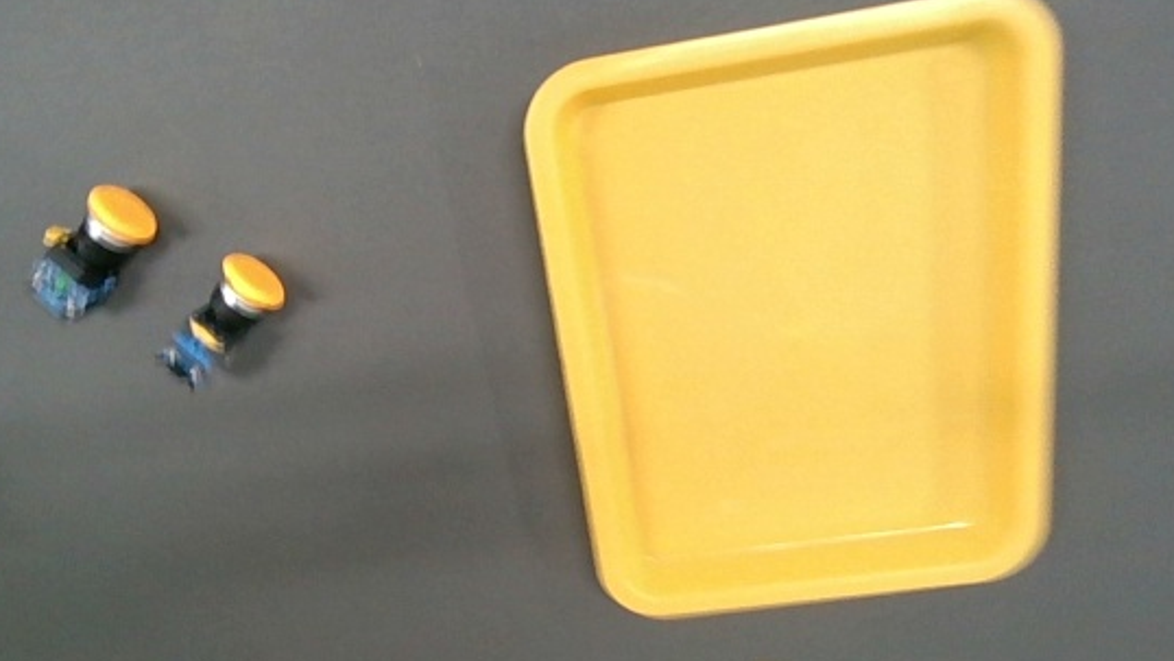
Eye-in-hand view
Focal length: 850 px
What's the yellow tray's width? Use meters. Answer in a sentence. The real width of the yellow tray is roughly 0.268 m.
